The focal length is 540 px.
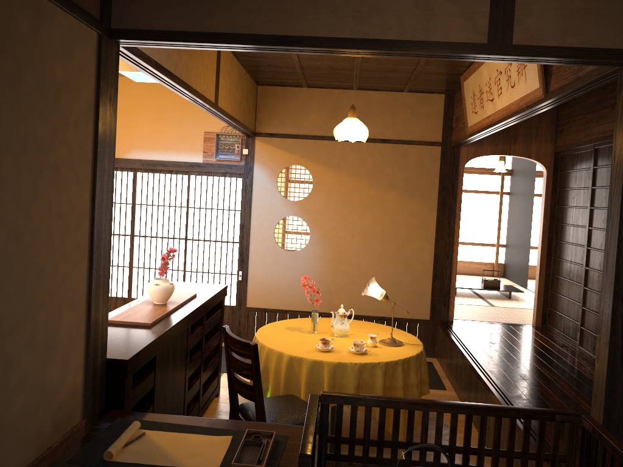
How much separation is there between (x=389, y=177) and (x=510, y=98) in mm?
2435

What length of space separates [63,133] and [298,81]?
4.15m

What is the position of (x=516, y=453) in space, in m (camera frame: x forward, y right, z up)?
(2.33, 0.88, -1.02)

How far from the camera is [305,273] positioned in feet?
20.7

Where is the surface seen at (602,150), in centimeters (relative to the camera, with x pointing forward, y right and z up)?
(499, 269, 62)

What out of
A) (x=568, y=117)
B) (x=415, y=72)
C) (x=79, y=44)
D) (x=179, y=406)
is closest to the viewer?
(x=79, y=44)

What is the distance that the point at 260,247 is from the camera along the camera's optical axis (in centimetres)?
632

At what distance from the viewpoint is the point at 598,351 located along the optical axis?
2402mm

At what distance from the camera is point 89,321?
2.37 meters

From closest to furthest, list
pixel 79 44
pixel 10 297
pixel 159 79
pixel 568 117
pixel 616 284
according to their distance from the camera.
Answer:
pixel 10 297
pixel 79 44
pixel 616 284
pixel 159 79
pixel 568 117

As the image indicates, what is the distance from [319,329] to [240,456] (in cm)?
242

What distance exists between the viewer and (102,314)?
98.0 inches

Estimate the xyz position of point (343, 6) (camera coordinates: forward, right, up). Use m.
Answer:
(2.33, 0.14, 0.92)

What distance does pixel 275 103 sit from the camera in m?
6.25

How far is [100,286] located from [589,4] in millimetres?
2454

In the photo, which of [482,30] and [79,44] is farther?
[482,30]

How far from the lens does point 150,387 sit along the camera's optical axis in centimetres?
296

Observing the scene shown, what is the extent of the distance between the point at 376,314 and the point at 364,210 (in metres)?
1.23

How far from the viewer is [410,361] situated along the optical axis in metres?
3.83

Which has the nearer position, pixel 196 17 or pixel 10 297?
pixel 10 297

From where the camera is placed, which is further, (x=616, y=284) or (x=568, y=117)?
(x=568, y=117)

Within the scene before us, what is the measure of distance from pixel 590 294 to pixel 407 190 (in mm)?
2153

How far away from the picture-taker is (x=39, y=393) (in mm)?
2024
